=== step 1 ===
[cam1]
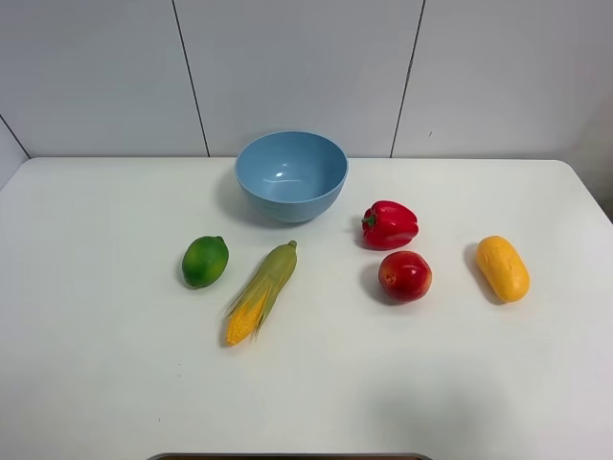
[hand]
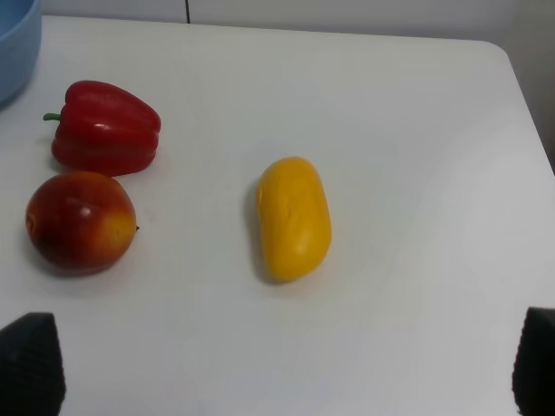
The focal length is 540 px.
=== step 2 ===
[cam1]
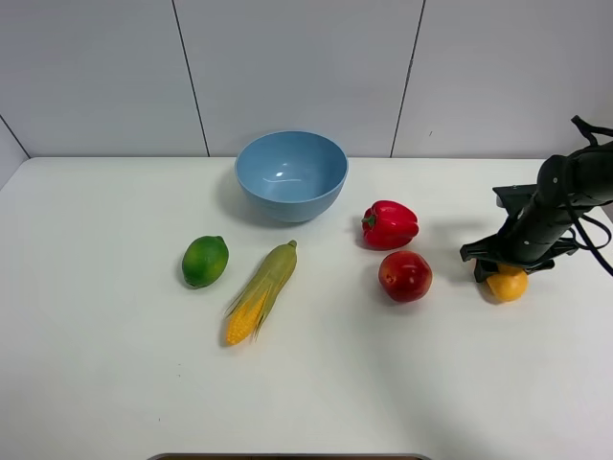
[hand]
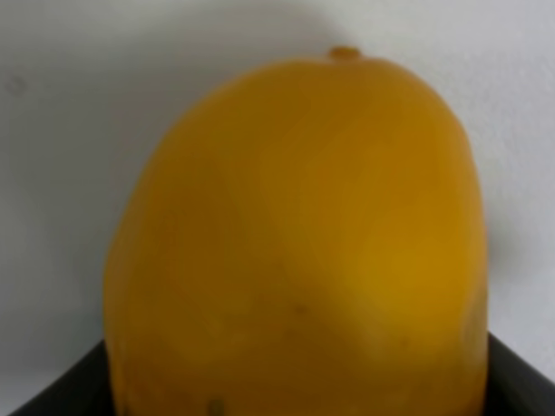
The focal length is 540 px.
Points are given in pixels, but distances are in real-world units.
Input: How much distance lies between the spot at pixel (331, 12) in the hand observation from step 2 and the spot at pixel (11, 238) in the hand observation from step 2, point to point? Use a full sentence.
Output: Between the spot at pixel (331, 12) in the hand observation from step 2 and the spot at pixel (11, 238) in the hand observation from step 2, the distance is 77 mm.
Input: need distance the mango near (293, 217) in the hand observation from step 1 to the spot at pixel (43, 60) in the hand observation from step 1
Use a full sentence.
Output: The distance from the mango near (293, 217) in the hand observation from step 1 to the spot at pixel (43, 60) in the hand observation from step 1 is 372 mm.
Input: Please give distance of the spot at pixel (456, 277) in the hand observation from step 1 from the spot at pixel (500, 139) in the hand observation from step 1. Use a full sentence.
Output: A straight line from the spot at pixel (456, 277) in the hand observation from step 1 to the spot at pixel (500, 139) in the hand observation from step 1 would be 191 mm long.
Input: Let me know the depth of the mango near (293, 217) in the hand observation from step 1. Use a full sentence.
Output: Looking through the camera, the mango near (293, 217) in the hand observation from step 1 is about 430 mm away.
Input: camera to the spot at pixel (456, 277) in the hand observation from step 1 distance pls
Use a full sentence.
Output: The range from the camera to the spot at pixel (456, 277) in the hand observation from step 1 is 456 mm.
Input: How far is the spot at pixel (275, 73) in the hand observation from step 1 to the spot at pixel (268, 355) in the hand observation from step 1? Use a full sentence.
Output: A string stretched from the spot at pixel (275, 73) in the hand observation from step 1 to the spot at pixel (268, 355) in the hand observation from step 1 would measure 344 mm.
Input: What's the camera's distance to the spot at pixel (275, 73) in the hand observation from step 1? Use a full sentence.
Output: The camera sees the spot at pixel (275, 73) in the hand observation from step 1 at a depth of 626 mm.
